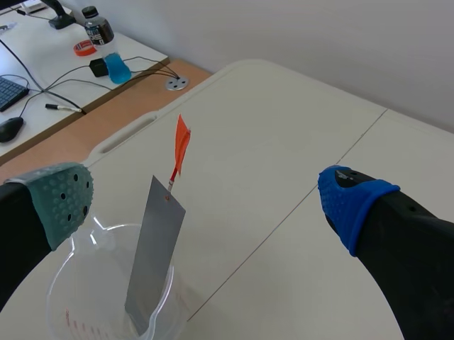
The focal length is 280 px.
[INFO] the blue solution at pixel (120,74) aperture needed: 6.0 cm.
